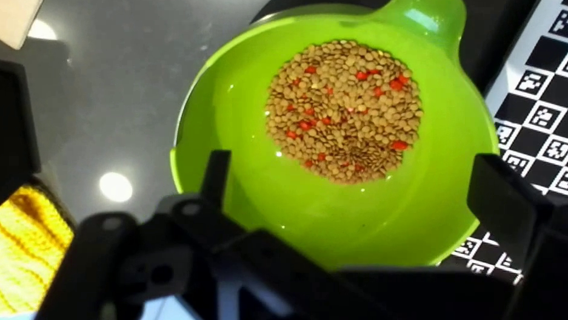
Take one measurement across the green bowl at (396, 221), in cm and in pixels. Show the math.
Physical span ≈ 18.3 cm
Opposite edges: (175, 182), (485, 106)
Apparent span = √((485 − 175)² + (182 − 106)²) = 319 px
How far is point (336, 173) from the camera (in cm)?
34.1
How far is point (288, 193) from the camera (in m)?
0.346
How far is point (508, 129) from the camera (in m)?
0.310
